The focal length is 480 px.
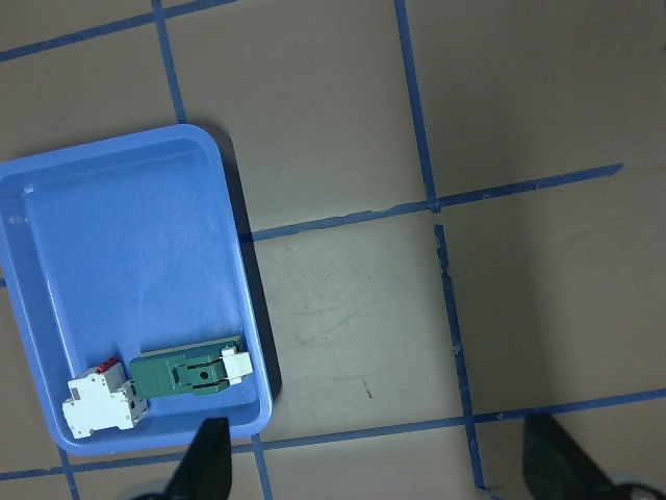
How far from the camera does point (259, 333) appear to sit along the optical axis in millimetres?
529

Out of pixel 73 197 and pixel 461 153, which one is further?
pixel 73 197

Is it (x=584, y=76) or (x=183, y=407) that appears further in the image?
(x=183, y=407)

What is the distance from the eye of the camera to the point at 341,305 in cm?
51.5

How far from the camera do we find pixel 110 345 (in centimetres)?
54.2

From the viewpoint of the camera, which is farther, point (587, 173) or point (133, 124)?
point (133, 124)

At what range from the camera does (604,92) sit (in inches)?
18.10

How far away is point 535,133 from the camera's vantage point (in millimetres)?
471

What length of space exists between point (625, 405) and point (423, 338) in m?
0.225

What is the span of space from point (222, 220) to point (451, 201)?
0.232m

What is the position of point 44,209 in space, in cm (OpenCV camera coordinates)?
(-32.1, -4.3, 52.5)

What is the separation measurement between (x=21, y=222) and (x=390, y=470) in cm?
49.0

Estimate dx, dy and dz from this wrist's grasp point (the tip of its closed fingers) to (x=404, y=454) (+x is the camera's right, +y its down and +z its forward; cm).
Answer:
(6.2, 17.0, 37.5)

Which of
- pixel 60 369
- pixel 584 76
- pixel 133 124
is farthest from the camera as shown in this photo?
pixel 60 369

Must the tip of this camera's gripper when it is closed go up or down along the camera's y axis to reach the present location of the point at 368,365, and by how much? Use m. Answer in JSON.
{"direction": "down", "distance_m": 0.068}

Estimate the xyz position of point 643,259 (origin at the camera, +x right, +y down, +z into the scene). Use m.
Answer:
(0.307, 0.011, 0.481)

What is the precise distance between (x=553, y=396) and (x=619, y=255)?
162 millimetres

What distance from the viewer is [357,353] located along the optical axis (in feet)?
1.714

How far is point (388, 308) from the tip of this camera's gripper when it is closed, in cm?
35.4

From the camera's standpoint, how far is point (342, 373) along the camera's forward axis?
52.7 centimetres

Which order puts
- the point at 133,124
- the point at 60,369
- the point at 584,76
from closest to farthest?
the point at 584,76
the point at 133,124
the point at 60,369

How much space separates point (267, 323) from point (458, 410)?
0.747ft

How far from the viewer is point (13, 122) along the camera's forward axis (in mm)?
517

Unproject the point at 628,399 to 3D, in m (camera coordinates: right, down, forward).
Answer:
(0.305, 0.158, 0.504)

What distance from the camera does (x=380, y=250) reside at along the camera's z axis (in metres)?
0.503

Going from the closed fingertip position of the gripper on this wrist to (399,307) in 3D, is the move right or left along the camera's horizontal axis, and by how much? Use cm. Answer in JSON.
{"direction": "right", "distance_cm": 5.3}

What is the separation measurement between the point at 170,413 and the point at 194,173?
273 millimetres
